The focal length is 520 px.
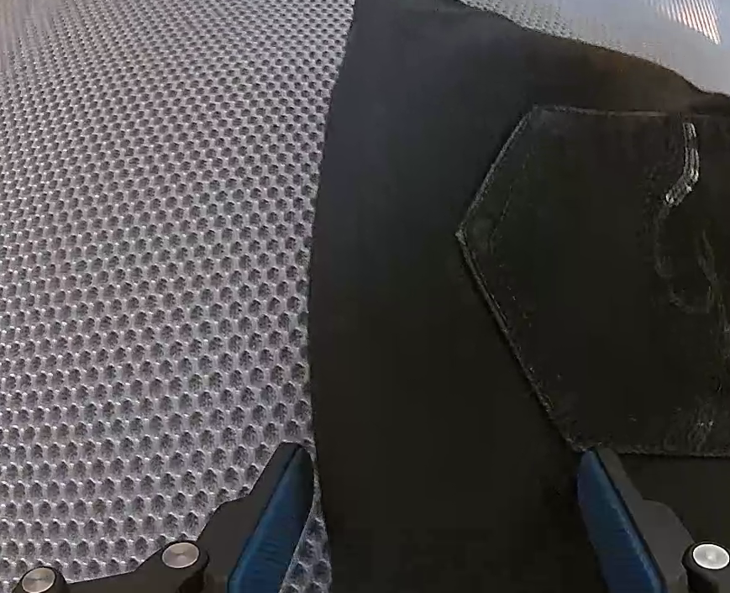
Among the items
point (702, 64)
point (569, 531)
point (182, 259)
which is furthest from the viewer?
point (702, 64)

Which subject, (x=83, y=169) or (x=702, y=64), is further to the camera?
(x=702, y=64)

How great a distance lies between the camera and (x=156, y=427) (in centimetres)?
14.9

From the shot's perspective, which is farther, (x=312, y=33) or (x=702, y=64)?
(x=702, y=64)

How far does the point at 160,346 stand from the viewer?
0.16m

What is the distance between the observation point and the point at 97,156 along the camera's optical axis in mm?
200

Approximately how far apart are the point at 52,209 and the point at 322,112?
0.409ft

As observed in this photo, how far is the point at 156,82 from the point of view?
0.22m

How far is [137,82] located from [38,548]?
8.16 inches

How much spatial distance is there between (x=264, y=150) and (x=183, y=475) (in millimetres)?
131

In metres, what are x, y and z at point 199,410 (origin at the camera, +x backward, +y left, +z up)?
(-0.152, 0.052, -0.034)

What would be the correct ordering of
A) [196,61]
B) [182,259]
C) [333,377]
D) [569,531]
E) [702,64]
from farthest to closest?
[702,64] → [196,61] → [182,259] → [333,377] → [569,531]

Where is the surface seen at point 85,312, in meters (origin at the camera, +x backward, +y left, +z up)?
(-0.166, 0.101, -0.004)

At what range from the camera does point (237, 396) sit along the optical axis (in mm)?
156

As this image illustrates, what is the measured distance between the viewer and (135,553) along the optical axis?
12.7 centimetres

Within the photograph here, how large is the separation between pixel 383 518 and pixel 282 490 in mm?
35

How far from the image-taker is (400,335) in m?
0.14

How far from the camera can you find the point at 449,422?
13.0cm

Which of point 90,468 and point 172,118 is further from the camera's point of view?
point 172,118

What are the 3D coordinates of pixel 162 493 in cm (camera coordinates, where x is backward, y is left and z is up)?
(-13.8, 6.2, -5.7)

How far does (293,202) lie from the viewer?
0.20m
